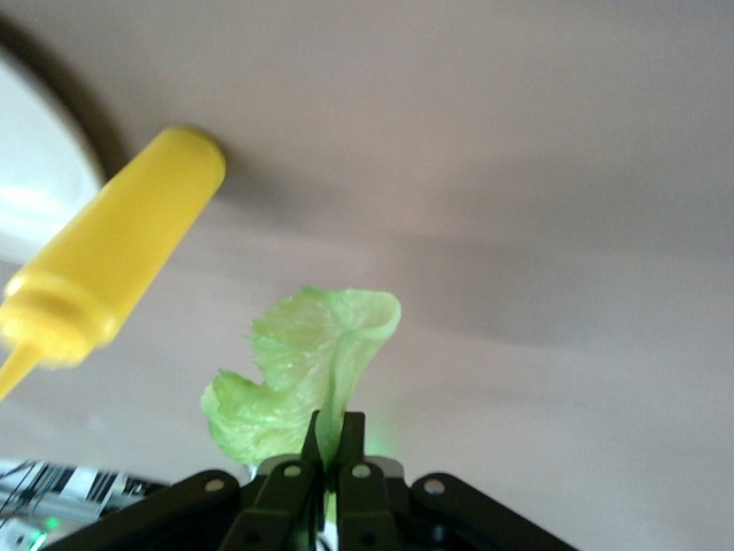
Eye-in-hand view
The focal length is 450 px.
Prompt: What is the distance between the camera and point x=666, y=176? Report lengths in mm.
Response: 243

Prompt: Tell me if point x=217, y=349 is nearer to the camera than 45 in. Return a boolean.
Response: true

